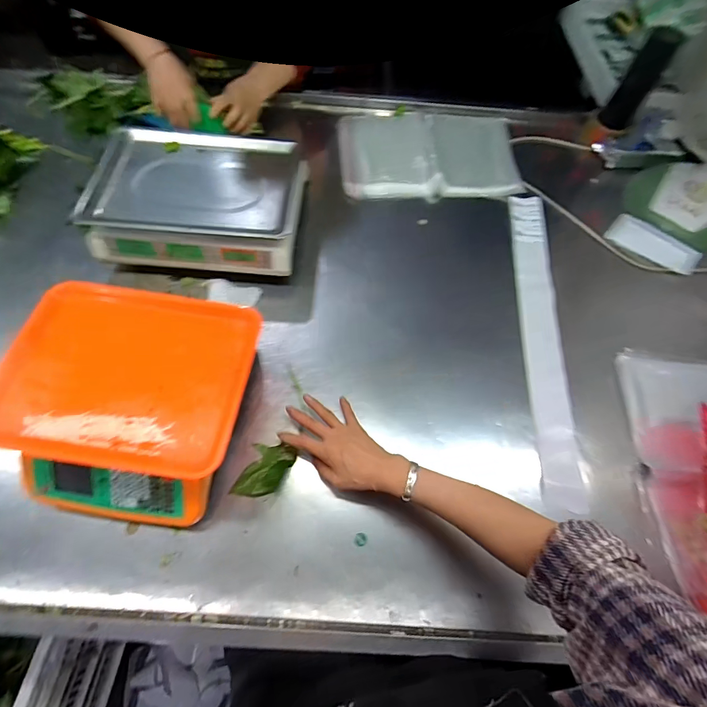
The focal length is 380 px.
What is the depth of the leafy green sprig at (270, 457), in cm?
56.4
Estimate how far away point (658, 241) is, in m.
0.693
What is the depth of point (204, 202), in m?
0.650
